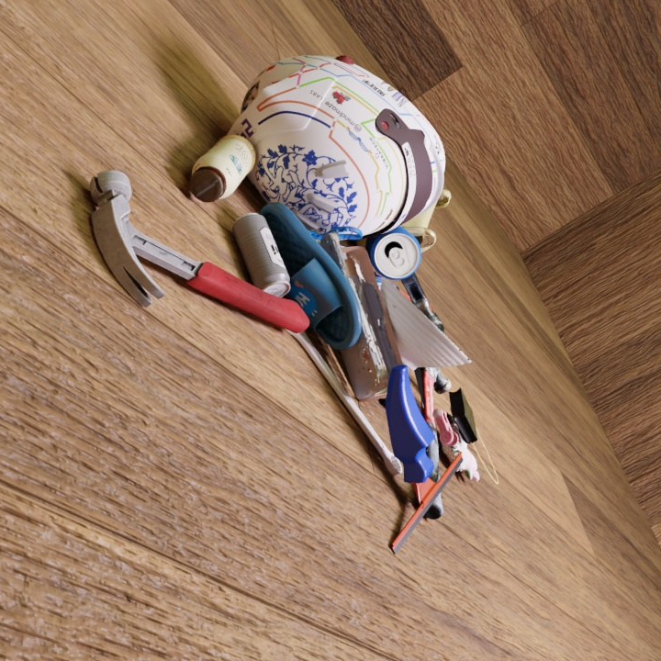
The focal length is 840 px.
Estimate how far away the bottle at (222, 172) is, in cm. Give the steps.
Edge pixels: (249, 141), (194, 197)
Physical size ≈ 9.8 cm
Size in pixels = √((249 - 194)² + (197 - 141)²) = 78 px
Distance = focal length × physical size / size in pixels = 840 × 9.8 / 78 = 105.5 cm
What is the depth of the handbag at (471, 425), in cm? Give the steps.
Edge pixels: (459, 387), (497, 484)
Physical size ≈ 16.4 cm
Size in pixels = √((497 - 459)² + (484 - 387)²) = 104 px
Distance = focal length × physical size / size in pixels = 840 × 16.4 / 104 = 132.5 cm
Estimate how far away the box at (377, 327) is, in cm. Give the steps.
Edge pixels: (334, 233), (372, 398)
Physical size ≈ 22.6 cm
Size in pixels = √((372 - 334)² + (398 - 233)²) = 169 px
Distance = focal length × physical size / size in pixels = 840 × 22.6 / 169 = 112.3 cm
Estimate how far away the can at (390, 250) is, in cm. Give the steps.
Edge pixels: (371, 264), (421, 246)
Physical size ≈ 8.4 cm
Size in pixels = √((421 - 371)² + (264 - 246)²) = 53 px
Distance = focal length × physical size / size in pixels = 840 × 8.4 / 53 = 133.1 cm
